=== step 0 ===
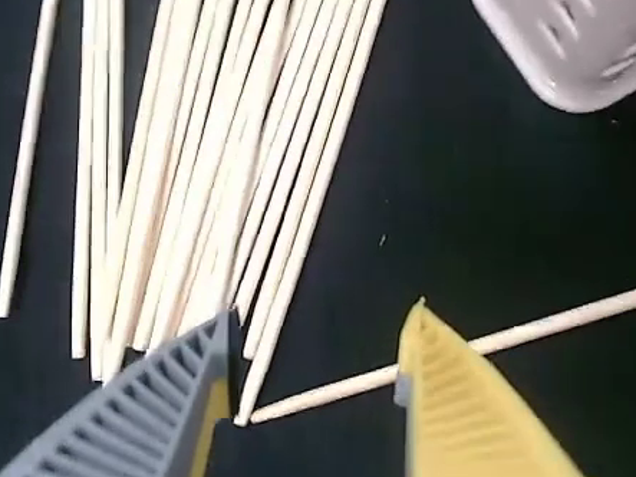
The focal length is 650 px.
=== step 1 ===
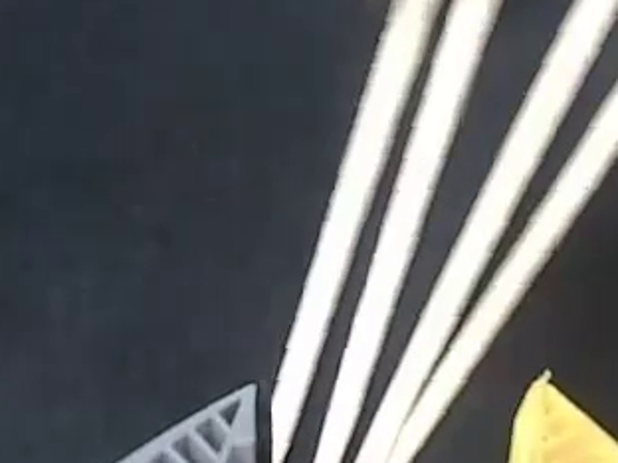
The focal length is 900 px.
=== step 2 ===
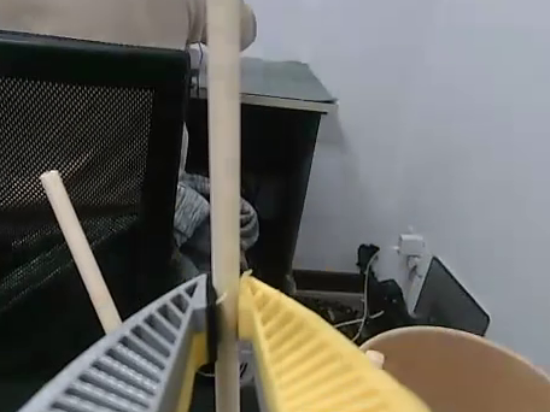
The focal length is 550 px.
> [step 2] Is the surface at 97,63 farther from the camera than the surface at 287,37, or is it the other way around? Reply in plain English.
Seen from the camera, of the surface at 97,63 and the surface at 287,37 the further one is the surface at 287,37.
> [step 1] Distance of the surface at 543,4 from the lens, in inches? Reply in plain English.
The range from the camera to the surface at 543,4 is 7.9 inches.
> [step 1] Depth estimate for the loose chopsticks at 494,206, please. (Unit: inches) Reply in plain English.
The estimated depth of the loose chopsticks at 494,206 from the camera is 7.8 inches.
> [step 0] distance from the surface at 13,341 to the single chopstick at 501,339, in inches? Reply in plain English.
Measured point to point, the surface at 13,341 and the single chopstick at 501,339 are 7.3 inches apart.
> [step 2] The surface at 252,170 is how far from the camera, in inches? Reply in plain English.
Measured from the camera, the surface at 252,170 is 54.6 inches away.
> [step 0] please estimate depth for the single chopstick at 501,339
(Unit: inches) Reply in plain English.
Along the camera's viewing axis, the single chopstick at 501,339 is 9.0 inches out.
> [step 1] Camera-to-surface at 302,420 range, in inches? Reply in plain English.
Measured from the camera, the surface at 302,420 is 8.0 inches away.
